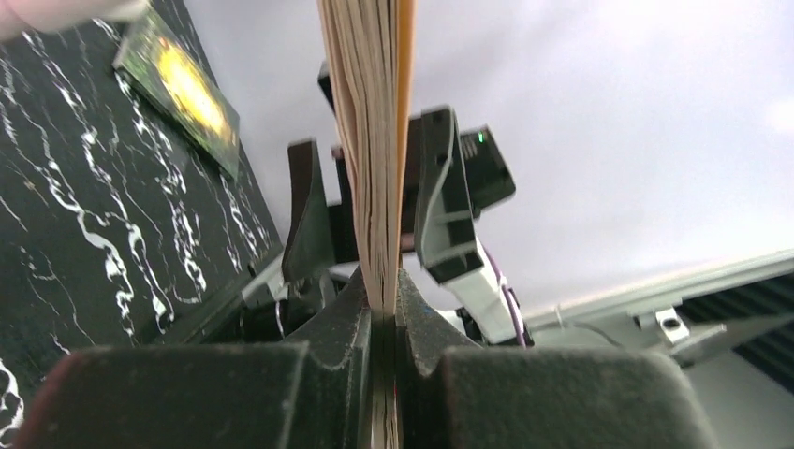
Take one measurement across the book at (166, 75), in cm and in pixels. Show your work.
Physical size ~ 22.0 cm
Endpoints: (125, 29), (238, 155)
Apparent size = sqrt((238 - 125)**2 + (155 - 29)**2) = 169 px
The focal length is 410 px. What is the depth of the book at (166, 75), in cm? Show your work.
Depth = focal length * physical size / apparent size = 410 * 22.0 / 169 = 53.4 cm
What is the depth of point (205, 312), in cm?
47.4
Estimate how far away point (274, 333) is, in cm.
50.4
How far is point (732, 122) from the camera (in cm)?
69.4
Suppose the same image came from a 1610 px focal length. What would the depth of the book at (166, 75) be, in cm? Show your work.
Depth = focal length * physical size / apparent size = 1610 * 22.0 / 169 = 209.6 cm
